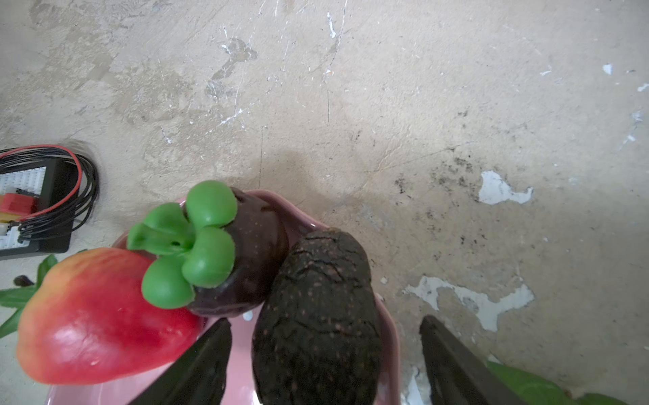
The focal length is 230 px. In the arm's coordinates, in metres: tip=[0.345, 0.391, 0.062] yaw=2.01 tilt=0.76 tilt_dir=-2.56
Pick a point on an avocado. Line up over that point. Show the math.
Avocado: at (318, 316)
Going straight down, the gripper lands at: (324, 331)
Error right in the picture ≈ 0.001 m
Error up in the picture ≈ 0.009 m
Picture right, in the arm's axes = (cos(yaw), sin(yaw)) = (cos(2.01), sin(2.01)) = (-0.425, 0.905)
Picture up, in the arm's axes = (-sin(yaw), cos(yaw)) = (-0.905, -0.425)
Move = error right * picture right + error up * picture up = 0.001 * (-0.425, 0.905) + 0.009 * (-0.905, -0.425) = (-0.009, -0.003) m
New position = tip + move = (0.345, 0.391) + (-0.009, -0.003) = (0.336, 0.388) m
Length of the move = sqrt((-0.009)^2 + (-0.003)^2) = 0.009 m
Already lined up (within 0.02 m)? 0.009 < 0.02, so yes
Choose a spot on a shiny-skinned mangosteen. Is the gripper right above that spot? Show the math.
Shiny-skinned mangosteen: at (252, 252)
Going straight down, the gripper lands at: (324, 331)
Error right in the picture ≈ -0.028 m
Error up in the picture ≈ 0.030 m
Picture right, in the arm's axes = (cos(yaw), sin(yaw)) = (cos(2.01), sin(2.01)) = (-0.425, 0.905)
Picture up, in the arm's axes = (-sin(yaw), cos(yaw)) = (-0.905, -0.425)
Move = error right * picture right + error up * picture up = -0.028 * (-0.425, 0.905) + 0.030 * (-0.905, -0.425) = (-0.015, -0.038) m
New position = tip + move = (0.345, 0.391) + (-0.015, -0.038) = (0.330, 0.353) m
Length of the move = sqrt((-0.015)^2 + (-0.038)^2) = 0.041 m
Lined up (within 0.02 m)? 0.041 >= 0.02, so no
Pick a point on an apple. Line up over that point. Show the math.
Apple: at (95, 319)
Going straight down, the gripper lands at: (324, 331)
Error right in the picture ≈ -0.101 m
Error up in the picture ≈ 0.003 m
Picture right, in the arm's axes = (cos(yaw), sin(yaw)) = (cos(2.01), sin(2.01)) = (-0.425, 0.905)
Picture up, in the arm's axes = (-sin(yaw), cos(yaw)) = (-0.905, -0.425)
Move = error right * picture right + error up * picture up = -0.101 * (-0.425, 0.905) + 0.003 * (-0.905, -0.425) = (0.040, -0.093) m
New position = tip + move = (0.345, 0.391) + (0.040, -0.093) = (0.385, 0.298) m
Length of the move = sqrt(0.040^2 + (-0.093)^2) = 0.101 m
Already lined up (within 0.02 m)? 0.101 >= 0.02, so no
